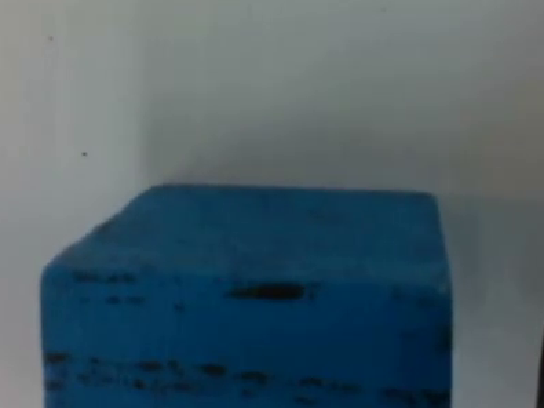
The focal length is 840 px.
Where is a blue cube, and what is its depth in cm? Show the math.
Location: (249, 324)
Edge pixels: (42, 319), (452, 319)
Size in pixels = 452 - 42 = 410 px
Actual size ~ 5.1 cm
Distance from the camera = focal length * actual size / size in pixels = 840 * 5.1 / 410 = 10.4 cm
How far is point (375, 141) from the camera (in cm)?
14.6
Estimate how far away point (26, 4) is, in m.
0.155
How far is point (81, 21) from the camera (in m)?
0.154
